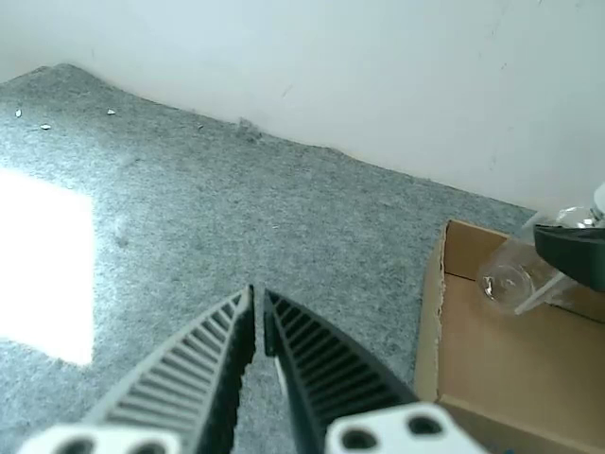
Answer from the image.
Which one is more in the foreground, point (77,401) or point (584,393)?
=> Point (77,401)
Farther one, point (385,42) or point (596,411)?
=> Point (385,42)
Estimate the distance from the camera to the box near (492,351).
=> 33.4 centimetres
Tell me which of point (60,51) and point (400,427) is more distant from the lens.
=> Point (60,51)
Say the depth of point (392,61).
=> 45.5 centimetres
Any idea how far point (596,411) is from the box near (492,351)?
=> 8.0 centimetres
